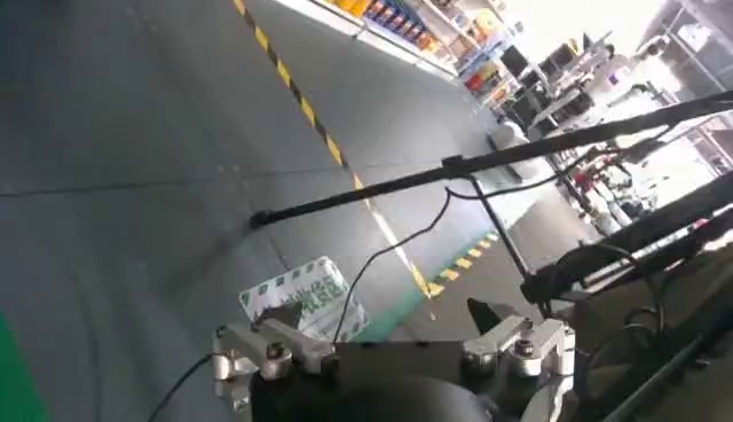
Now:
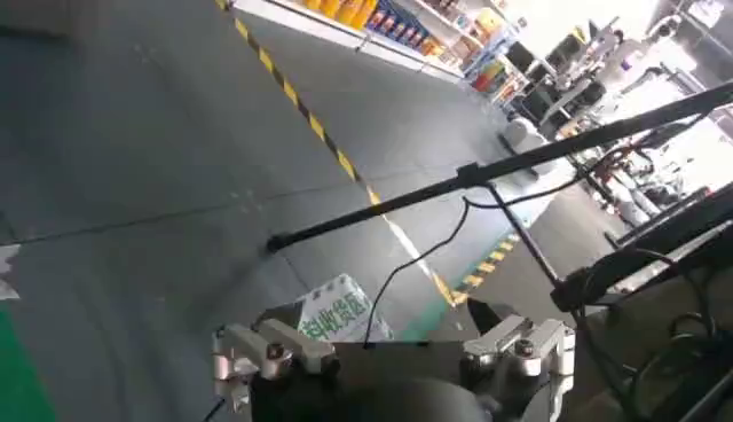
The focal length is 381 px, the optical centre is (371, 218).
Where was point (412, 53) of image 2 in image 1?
[409, 46]
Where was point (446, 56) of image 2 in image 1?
[441, 53]
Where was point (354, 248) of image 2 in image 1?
[335, 230]
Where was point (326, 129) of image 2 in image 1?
[317, 113]
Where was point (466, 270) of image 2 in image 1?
[444, 263]
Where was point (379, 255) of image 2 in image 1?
[359, 239]
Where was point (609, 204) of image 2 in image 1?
[587, 214]
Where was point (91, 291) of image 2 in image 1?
[68, 251]
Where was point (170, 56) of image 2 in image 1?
[163, 23]
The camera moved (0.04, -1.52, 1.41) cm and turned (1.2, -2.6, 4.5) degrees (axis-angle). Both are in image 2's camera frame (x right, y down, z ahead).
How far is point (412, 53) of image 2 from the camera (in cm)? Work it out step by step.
In image 1: (409, 46)
Lens distortion: small
With the camera's turn undone = (409, 46) rotated by (-1.2, 2.6, -4.5) degrees = (413, 52)
Disparity in x = 413 − 412 = 1 px, too small to triangulate
Depth by eye ≈ 297.6 cm
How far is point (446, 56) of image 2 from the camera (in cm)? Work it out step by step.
In image 1: (441, 53)
Lens distortion: small
With the camera's turn undone = (441, 53) rotated by (-1.2, 2.6, -4.5) degrees = (445, 55)
Disparity in x = 445 − 446 = -1 px, too small to triangulate
Depth by eye ≈ 351.9 cm
